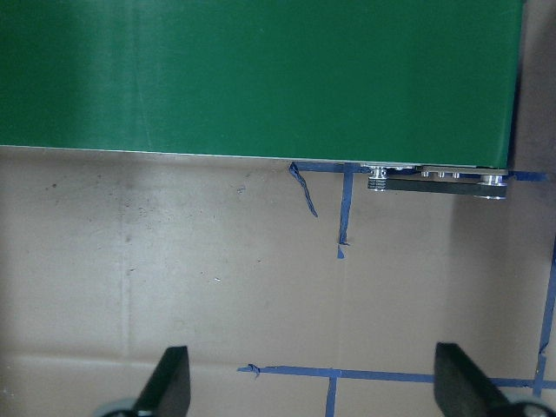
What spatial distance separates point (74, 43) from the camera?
0.369m

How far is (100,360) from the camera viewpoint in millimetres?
482

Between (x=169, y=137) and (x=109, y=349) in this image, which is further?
(x=109, y=349)

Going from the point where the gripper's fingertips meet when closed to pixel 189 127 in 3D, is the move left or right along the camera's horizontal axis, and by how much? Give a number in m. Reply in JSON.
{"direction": "left", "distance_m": 0.095}

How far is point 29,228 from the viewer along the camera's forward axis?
463 millimetres

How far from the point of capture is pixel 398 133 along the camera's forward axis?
14.52 inches

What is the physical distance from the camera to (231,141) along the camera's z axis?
14.71 inches

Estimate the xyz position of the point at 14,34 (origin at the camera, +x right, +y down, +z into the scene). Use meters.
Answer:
(-0.245, -0.161, 0.370)

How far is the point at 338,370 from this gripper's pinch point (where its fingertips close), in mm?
346

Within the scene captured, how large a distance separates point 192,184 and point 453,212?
0.291m

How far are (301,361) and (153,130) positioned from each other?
0.306 m

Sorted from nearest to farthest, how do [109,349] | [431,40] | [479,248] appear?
[431,40], [479,248], [109,349]

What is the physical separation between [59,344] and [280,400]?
0.272 m

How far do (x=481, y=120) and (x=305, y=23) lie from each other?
182 millimetres

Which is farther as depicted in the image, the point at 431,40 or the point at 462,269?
the point at 462,269

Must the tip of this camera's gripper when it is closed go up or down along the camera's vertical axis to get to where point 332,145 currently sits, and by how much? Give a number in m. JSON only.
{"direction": "up", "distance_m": 0.116}

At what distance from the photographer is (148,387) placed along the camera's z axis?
0.116 metres

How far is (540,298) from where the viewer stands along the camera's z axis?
456 millimetres

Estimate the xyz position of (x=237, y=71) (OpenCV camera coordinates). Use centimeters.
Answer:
(-3.8, -12.4, 36.7)

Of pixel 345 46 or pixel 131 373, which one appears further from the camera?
pixel 131 373

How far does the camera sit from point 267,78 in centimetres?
36.7

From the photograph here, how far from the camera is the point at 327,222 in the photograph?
453mm

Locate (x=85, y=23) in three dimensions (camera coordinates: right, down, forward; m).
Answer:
(-0.177, -0.168, 0.366)

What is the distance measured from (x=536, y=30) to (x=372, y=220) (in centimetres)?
26.0

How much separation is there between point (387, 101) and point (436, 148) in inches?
2.48

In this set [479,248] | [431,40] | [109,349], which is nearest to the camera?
[431,40]

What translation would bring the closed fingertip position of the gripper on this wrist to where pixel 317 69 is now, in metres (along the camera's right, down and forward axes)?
(0.022, -0.183, 0.205)
